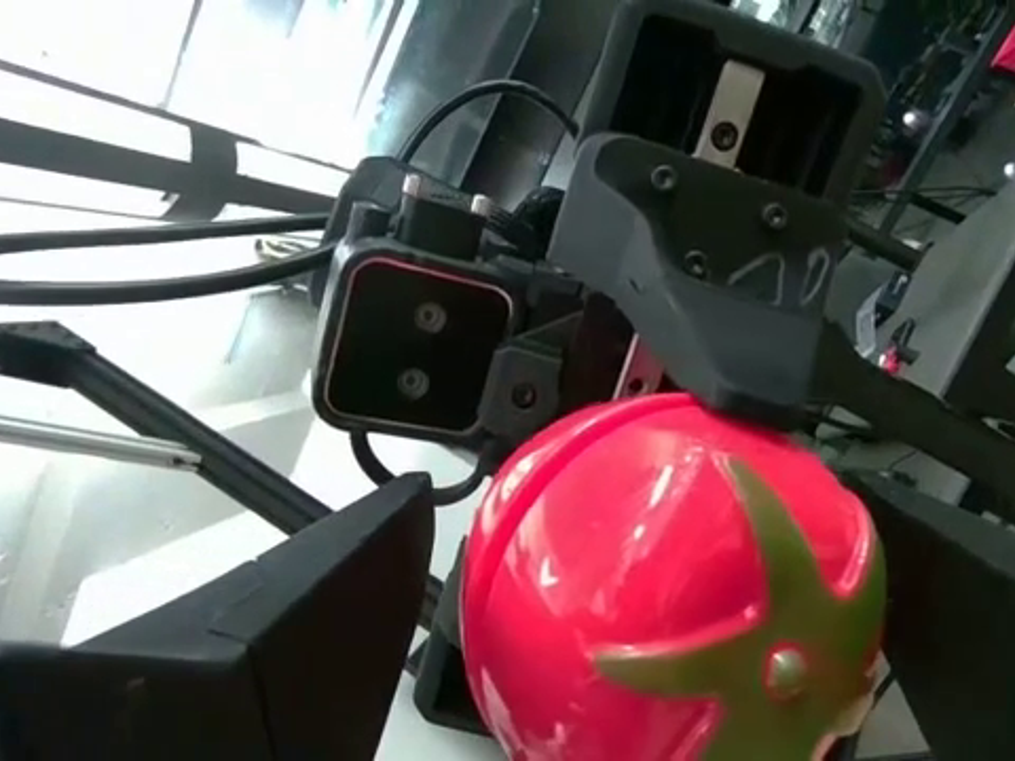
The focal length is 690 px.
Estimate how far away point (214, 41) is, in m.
2.24
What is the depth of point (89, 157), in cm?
117.3
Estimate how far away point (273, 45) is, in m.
2.48
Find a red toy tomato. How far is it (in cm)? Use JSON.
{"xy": [677, 567], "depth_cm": 7.1}
